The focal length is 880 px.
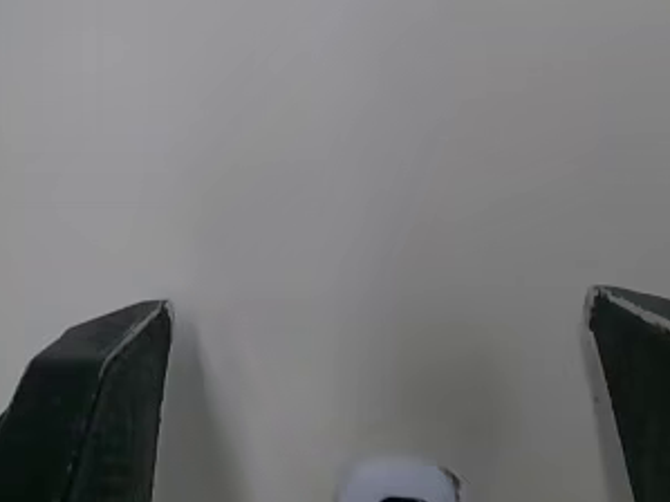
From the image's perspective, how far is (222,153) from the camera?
108 millimetres

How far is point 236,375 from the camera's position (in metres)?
0.11

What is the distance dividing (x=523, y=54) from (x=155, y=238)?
0.167 feet

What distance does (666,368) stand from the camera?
84 millimetres

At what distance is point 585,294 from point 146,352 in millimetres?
53

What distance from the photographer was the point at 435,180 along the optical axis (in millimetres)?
108

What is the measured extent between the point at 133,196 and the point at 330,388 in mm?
34

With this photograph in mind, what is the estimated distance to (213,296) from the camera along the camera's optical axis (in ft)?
0.35

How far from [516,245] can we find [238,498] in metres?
0.04

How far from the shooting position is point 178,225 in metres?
0.11

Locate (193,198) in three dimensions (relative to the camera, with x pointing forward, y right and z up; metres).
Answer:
(0.108, -0.018, 0.007)

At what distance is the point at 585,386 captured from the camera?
0.11 meters

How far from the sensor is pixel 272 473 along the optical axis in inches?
4.16

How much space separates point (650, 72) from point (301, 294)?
51 mm

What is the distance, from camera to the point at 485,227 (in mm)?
108

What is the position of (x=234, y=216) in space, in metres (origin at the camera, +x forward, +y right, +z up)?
(0.108, -0.012, 0.004)

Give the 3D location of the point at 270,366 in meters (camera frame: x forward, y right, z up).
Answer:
(0.107, -0.008, -0.014)
